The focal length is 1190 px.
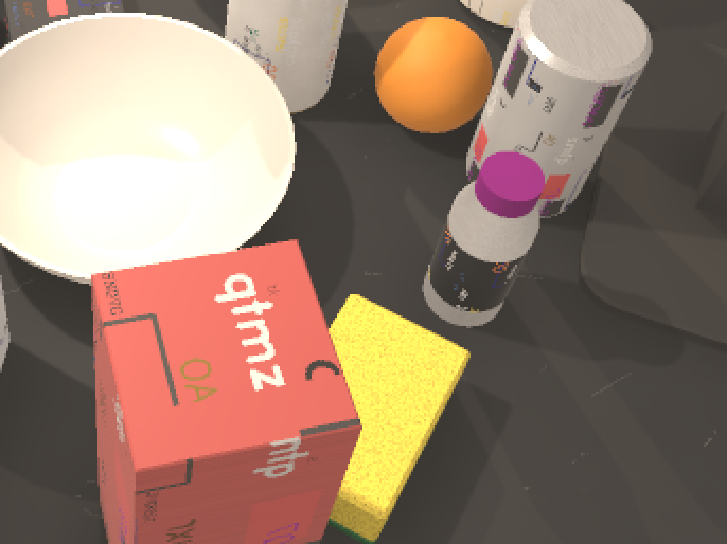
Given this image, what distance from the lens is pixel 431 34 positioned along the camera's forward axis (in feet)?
2.195

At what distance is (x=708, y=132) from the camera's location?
738 millimetres

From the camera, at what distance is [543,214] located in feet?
2.253

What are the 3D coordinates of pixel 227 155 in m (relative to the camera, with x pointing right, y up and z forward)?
(-0.076, 0.065, 0.663)

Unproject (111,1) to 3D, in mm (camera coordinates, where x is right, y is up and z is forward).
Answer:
(-151, 163, 699)

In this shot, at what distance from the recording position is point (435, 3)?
0.779 m

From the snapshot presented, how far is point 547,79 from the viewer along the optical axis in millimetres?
601

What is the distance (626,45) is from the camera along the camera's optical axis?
0.605 metres

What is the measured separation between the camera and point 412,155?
705mm

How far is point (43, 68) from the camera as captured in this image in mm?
650

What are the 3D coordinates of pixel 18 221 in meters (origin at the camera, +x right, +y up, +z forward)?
(-0.182, 0.026, 0.615)

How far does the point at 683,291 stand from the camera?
670 mm
